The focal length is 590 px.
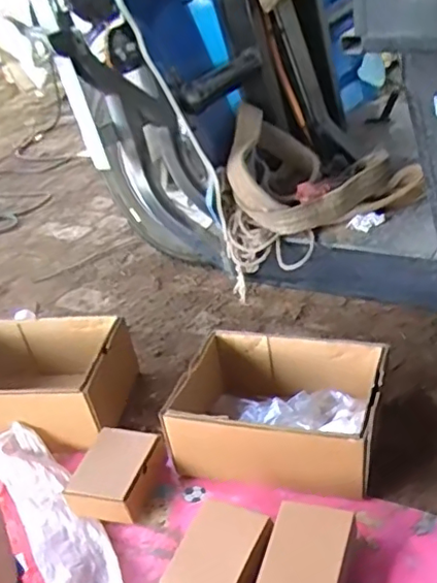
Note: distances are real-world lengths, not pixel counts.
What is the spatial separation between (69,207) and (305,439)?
1.777 metres

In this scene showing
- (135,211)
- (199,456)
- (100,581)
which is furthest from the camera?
(135,211)

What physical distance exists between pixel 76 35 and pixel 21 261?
117.5 cm

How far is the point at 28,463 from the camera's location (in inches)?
48.90

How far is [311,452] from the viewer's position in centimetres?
102.5

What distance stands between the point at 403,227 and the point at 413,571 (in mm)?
652

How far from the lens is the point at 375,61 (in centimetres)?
150.9

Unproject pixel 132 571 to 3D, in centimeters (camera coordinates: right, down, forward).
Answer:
(-16.1, 50.5, 100.8)

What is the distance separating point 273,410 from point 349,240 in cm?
36.5

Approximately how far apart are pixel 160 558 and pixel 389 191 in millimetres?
874

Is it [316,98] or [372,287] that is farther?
[316,98]

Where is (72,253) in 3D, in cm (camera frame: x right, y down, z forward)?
(-47.5, -9.3, 218.5)

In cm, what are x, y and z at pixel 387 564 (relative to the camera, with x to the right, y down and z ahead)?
(28.8, 46.6, 90.9)

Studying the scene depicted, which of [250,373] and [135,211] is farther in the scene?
[135,211]

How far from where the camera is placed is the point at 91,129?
51.55 inches

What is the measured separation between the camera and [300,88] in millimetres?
1530

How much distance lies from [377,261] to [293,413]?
0.340 meters

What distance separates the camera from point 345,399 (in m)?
1.249

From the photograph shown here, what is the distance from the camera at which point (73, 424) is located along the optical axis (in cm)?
123.6

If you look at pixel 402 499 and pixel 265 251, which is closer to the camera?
pixel 402 499

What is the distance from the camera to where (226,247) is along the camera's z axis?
4.313ft

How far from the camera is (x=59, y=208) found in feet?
8.439

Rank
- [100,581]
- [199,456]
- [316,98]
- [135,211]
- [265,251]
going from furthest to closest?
[135,211] > [316,98] > [265,251] > [199,456] > [100,581]
